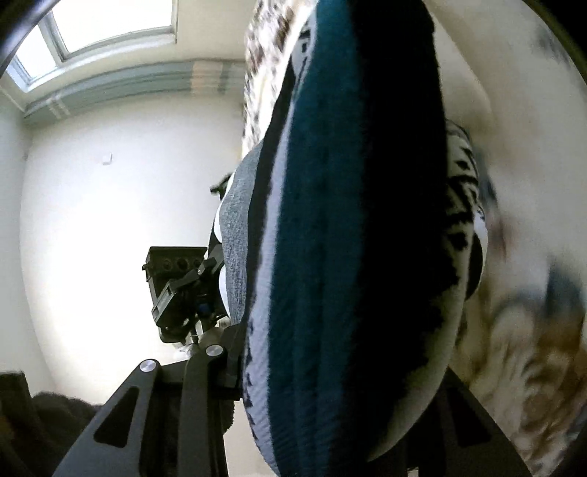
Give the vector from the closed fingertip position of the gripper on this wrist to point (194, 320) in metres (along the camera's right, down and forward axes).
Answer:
(-0.119, 0.050, 0.119)

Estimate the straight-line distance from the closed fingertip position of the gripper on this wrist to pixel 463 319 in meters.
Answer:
0.128

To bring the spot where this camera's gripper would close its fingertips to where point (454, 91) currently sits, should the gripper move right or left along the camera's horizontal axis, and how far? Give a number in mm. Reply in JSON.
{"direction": "right", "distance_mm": 111}

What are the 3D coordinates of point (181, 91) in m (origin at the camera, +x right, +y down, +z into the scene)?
(-0.941, -1.338, 1.398)

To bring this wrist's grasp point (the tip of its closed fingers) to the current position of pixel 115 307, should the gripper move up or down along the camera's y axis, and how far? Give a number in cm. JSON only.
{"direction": "down", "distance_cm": 42.4}

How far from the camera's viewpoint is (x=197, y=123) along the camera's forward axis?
1.616 m

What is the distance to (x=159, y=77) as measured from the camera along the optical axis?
1.139m

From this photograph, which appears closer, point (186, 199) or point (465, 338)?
point (465, 338)

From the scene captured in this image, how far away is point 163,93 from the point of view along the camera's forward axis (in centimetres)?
134.2

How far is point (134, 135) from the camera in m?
1.392

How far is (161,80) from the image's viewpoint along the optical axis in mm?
1171

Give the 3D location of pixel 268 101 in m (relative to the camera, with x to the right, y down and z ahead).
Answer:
(-0.058, -0.356, 0.462)

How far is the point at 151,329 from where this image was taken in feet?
4.760

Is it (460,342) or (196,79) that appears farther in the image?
(196,79)

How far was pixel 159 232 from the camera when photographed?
159.1 cm

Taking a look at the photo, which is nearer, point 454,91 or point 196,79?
point 454,91

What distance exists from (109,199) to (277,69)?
173.3 centimetres

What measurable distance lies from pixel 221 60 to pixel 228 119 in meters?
0.569

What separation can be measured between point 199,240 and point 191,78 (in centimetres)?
136.3

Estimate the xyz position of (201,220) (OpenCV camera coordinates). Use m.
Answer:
(-0.737, -0.232, 1.725)

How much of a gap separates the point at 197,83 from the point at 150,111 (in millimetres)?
495

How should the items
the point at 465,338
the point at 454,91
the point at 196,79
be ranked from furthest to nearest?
the point at 196,79 > the point at 465,338 > the point at 454,91

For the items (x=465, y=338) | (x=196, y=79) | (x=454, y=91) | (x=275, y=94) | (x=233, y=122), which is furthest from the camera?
(x=233, y=122)

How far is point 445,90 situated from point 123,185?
2.004 meters

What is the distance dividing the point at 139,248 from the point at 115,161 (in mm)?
787

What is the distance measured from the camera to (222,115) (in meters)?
1.691

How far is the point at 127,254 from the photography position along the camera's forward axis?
1.440 meters
